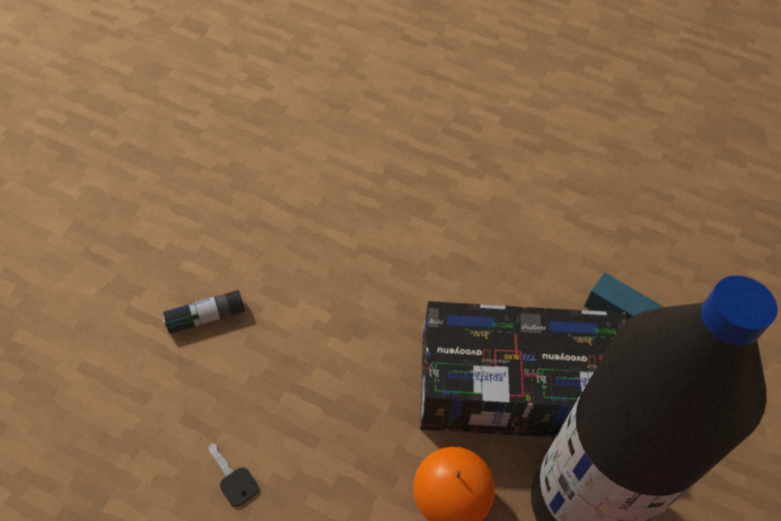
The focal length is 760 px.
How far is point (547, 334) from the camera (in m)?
0.63
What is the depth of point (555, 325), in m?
0.64
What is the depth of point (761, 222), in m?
0.79
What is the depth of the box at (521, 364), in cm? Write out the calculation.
Physical size ≈ 10.7 cm
Edge pixels: (518, 435), (525, 306)
Apparent size = √((525 - 518)² + (435 - 306)²) = 129 px
Distance = focal length · physical size / apparent size = 760 · 10.7 / 129 = 63.0 cm
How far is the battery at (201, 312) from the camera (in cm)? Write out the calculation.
Physical size ≈ 7.1 cm
Edge pixels: (164, 323), (242, 300)
Apparent size = √((242 - 164)² + (323 - 300)²) = 81 px
Distance = focal length · physical size / apparent size = 760 · 7.1 / 81 = 66.6 cm
